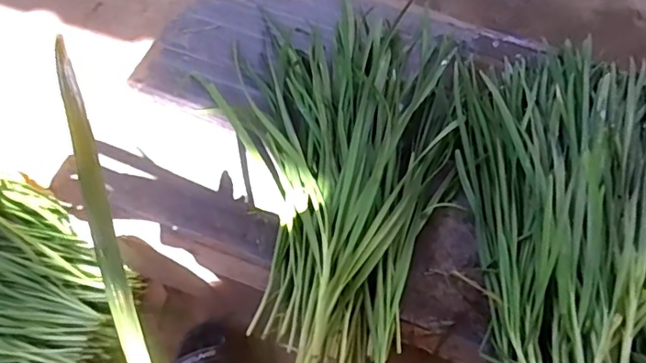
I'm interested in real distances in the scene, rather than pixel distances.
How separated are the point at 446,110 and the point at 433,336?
237mm

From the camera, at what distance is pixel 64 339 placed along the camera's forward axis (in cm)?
62.6

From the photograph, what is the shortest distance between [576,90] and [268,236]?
36.9 cm

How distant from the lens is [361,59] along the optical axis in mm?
589

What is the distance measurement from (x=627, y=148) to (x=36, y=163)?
820 millimetres

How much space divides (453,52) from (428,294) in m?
0.295

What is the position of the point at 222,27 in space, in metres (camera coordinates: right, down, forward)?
(-0.120, -0.184, 0.634)

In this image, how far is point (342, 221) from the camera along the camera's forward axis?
0.454 m

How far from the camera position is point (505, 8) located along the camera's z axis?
3.526 ft

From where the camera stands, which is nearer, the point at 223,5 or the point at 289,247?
the point at 289,247

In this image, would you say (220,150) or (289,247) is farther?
(220,150)

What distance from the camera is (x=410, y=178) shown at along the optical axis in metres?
0.526

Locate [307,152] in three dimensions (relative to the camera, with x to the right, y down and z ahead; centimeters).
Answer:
(-1.5, -2.8, 51.3)

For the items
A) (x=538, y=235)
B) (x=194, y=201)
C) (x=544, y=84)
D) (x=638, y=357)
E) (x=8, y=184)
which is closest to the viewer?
(x=638, y=357)

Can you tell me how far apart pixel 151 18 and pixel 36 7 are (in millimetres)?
215

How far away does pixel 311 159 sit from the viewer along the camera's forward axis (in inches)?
19.98

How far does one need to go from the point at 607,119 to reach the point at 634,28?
2.092 ft

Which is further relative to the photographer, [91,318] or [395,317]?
[91,318]

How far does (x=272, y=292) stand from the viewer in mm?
466

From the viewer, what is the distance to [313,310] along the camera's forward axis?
0.412 meters

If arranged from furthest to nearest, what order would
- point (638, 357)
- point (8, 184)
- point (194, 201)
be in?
point (8, 184) > point (194, 201) > point (638, 357)

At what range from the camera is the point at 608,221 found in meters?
0.483

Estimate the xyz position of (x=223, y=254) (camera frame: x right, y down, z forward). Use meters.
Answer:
(-0.093, 0.068, 0.496)
